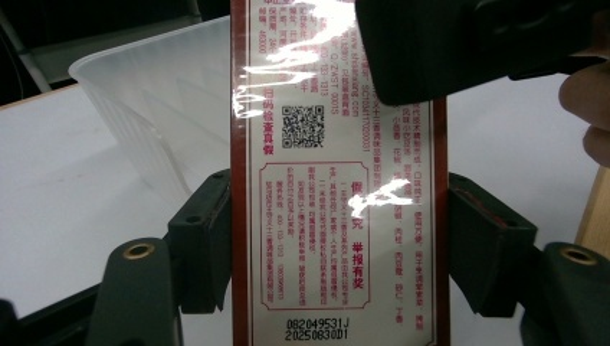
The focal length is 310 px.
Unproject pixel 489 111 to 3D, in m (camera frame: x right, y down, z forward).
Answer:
(0.195, -0.063, 0.323)

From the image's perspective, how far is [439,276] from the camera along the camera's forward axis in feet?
0.265

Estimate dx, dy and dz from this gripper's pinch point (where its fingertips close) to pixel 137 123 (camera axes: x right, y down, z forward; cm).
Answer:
(-9.3, -3.1, 4.1)

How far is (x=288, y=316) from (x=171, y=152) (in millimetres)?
97

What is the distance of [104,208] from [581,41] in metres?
0.267

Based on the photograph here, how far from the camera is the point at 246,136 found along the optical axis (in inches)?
3.21

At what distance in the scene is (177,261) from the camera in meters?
0.067

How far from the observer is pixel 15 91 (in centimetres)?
135.6

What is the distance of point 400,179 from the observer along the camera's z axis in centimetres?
8.1

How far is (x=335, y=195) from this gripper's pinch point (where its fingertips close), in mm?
32

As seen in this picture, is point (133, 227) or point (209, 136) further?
point (133, 227)

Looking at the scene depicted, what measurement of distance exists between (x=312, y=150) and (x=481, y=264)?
0.156 feet

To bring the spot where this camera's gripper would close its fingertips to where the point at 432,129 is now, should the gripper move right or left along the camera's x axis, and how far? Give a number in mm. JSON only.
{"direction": "right", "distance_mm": 23}

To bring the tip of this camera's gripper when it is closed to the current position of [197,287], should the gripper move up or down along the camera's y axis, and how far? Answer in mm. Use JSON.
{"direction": "down", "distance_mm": 19}

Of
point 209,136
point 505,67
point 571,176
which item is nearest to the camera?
point 505,67

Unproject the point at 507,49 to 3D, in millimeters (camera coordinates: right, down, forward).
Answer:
(40, -24, 61)

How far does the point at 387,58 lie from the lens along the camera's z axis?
6.5 cm

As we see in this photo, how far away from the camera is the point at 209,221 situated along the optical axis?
0.068 meters

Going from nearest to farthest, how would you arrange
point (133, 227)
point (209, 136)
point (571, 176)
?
1. point (209, 136)
2. point (133, 227)
3. point (571, 176)

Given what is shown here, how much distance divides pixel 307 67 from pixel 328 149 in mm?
22

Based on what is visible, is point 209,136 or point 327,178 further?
point 209,136

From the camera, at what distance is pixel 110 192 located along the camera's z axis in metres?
0.240

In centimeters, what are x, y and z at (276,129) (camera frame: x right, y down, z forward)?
(-0.7, -1.1, 8.1)

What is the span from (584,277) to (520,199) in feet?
0.667

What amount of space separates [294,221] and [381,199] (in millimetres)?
23

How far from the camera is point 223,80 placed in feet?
0.903
